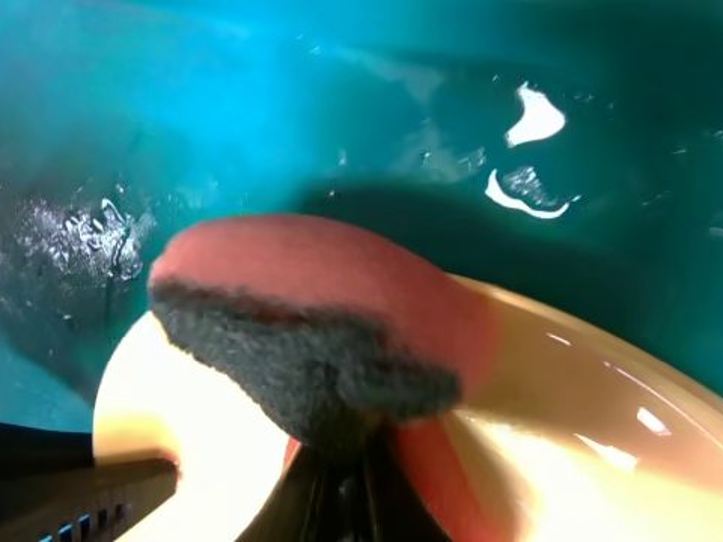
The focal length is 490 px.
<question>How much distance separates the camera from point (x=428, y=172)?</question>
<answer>Roughly 9.3cm.</answer>
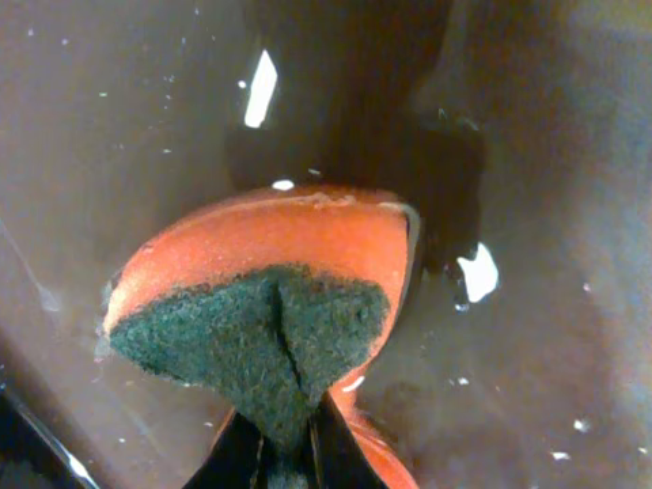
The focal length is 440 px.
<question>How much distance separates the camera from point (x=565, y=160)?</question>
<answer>Roughly 7.5cm.</answer>
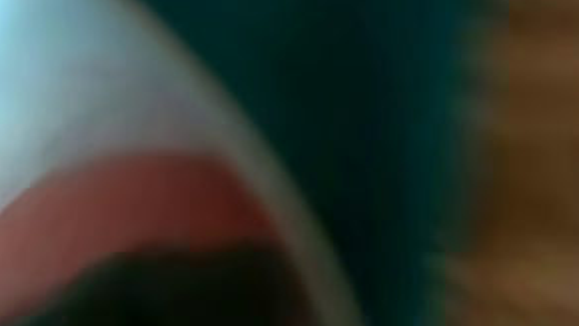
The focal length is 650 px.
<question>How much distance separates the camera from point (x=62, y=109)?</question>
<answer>Roughly 8.9cm.</answer>
